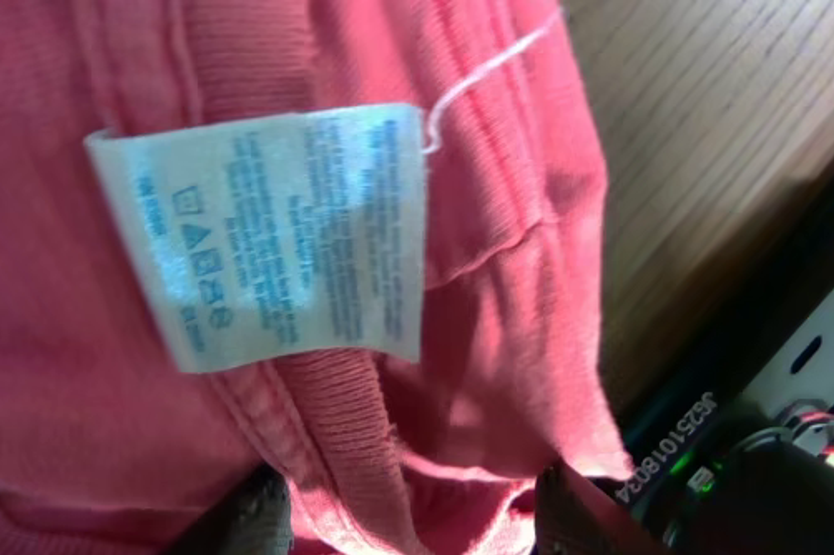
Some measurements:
Please state the horizontal and vertical adjustment that aligns the gripper's axis with the cloth @ (62, 449).
Left by 0.046 metres, up by 0.023 metres
Is the white label @ (268, 206) on the left or right of the gripper as seen in the photo?
Left
